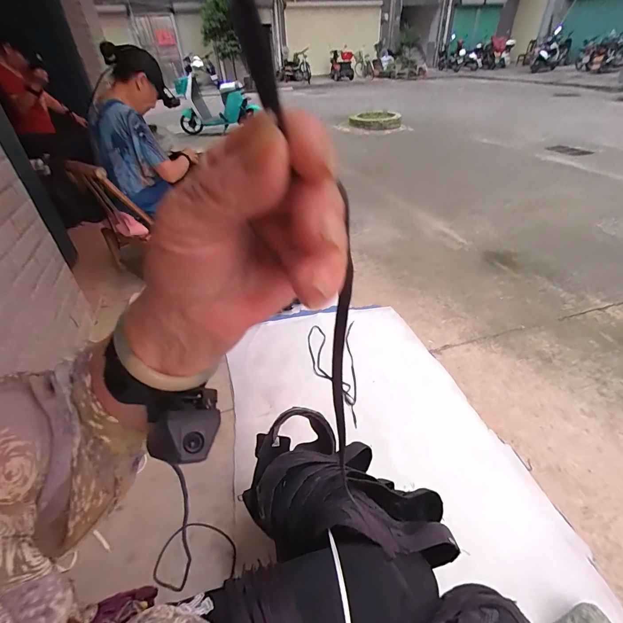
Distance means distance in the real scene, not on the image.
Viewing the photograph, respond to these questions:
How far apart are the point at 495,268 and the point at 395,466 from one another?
4.726 feet

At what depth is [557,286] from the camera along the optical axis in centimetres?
177.1

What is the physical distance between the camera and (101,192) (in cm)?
140.2

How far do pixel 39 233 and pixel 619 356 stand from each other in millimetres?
2219

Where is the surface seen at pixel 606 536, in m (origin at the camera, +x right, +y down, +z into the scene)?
(0.735, 0.560, 0.842)

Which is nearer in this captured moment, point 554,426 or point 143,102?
point 554,426

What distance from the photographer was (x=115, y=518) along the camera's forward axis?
2.779ft

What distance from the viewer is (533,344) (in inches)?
55.41

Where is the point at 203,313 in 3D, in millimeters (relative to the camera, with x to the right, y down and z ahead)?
(-51, 1, 159)

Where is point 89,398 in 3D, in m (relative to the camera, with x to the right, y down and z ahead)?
(-0.158, 0.062, 0.241)

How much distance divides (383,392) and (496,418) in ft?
1.184

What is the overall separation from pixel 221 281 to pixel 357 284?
1.617 meters

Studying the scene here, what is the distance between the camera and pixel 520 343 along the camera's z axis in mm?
1409

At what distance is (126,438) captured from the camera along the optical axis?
0.844 feet

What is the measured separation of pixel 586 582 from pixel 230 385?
3.421 ft

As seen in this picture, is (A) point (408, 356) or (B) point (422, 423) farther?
(A) point (408, 356)

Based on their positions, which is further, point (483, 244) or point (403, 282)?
point (483, 244)

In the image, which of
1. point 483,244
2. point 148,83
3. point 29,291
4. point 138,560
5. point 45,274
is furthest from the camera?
point 483,244

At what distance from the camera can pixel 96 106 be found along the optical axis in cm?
130.3

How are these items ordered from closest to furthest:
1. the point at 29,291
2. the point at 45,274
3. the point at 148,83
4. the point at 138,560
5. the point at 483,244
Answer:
1. the point at 138,560
2. the point at 29,291
3. the point at 45,274
4. the point at 148,83
5. the point at 483,244

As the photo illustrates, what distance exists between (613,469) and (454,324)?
69.0cm

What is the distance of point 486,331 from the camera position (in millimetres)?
1463

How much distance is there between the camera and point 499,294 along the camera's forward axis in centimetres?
171.3
